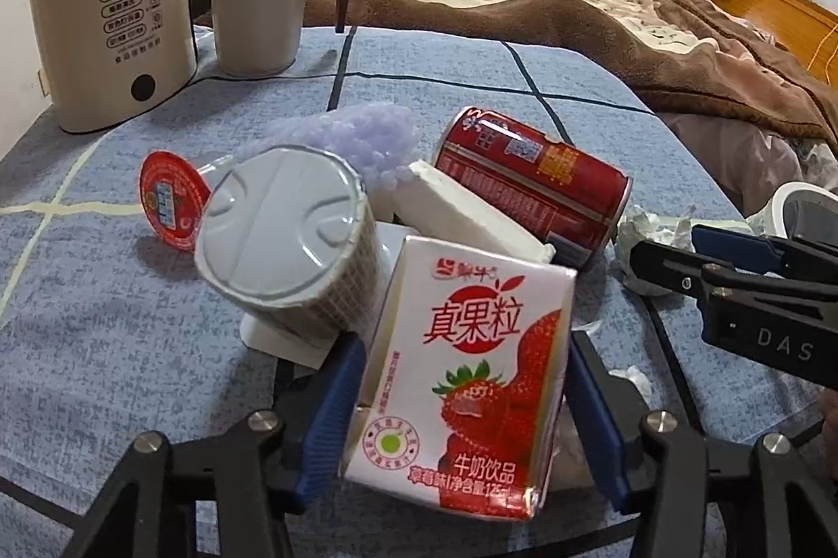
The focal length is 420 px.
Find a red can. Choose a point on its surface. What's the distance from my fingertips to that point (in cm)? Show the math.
Where the fingertips would meet: pixel (459, 340), depth ≈ 13.1 cm
Red can: pixel (534, 179), depth ≈ 17.0 cm
Ahead = object depth − fingertip depth = 17.0 − 13.1 = 3.9 cm
Right of the fingertips ≈ 3.1 cm
Down from the fingertips ≈ -5.7 cm
Distance = √(ahead² + right² + down²) = √(3.9² + 3.1² + (-5.7)²) = 7.6 cm
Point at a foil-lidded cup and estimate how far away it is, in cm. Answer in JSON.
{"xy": [283, 232], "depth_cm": 9.3}
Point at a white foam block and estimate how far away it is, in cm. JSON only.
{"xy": [466, 215], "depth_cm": 15.1}
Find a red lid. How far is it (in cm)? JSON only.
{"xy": [169, 199], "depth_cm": 14.7}
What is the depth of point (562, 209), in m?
0.17
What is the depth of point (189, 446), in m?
0.07
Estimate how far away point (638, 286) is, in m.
0.19
